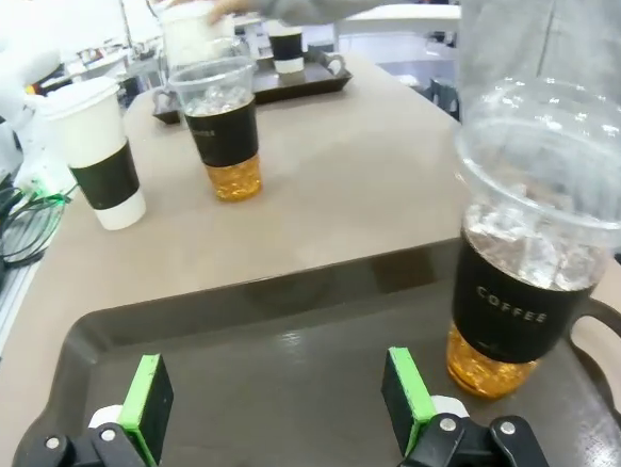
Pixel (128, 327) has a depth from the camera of 272 millimeters.
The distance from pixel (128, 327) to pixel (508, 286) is 264 millimeters.
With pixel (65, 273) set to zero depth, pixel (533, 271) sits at -222 millimeters.
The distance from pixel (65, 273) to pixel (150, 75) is 2391 millimeters.
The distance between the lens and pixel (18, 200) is 696 millimeters.
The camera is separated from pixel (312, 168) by 468 millimeters.
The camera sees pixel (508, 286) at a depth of 146 millimeters.
